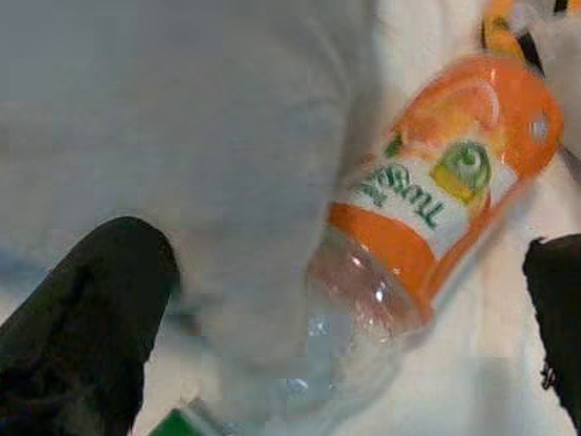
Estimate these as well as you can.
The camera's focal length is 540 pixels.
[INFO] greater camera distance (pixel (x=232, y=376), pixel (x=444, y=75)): pixel (x=444, y=75)
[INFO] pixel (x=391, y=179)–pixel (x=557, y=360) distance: 108 mm
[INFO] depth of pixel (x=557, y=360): 89 mm
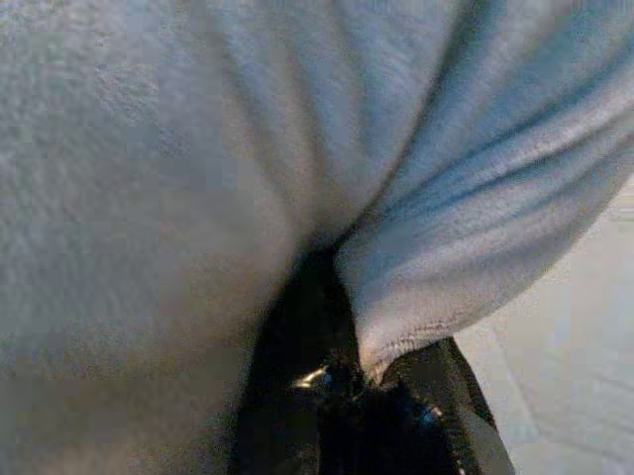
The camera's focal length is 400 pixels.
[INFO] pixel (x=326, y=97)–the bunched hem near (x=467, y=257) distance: 35 mm
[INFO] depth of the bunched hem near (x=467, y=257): 67 mm
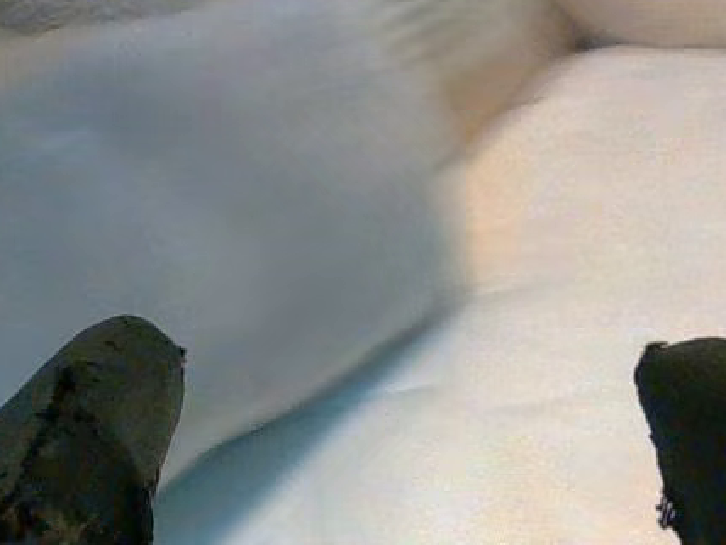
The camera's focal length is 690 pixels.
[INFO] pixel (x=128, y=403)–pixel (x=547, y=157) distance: 612 mm
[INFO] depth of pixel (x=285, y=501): 331 mm
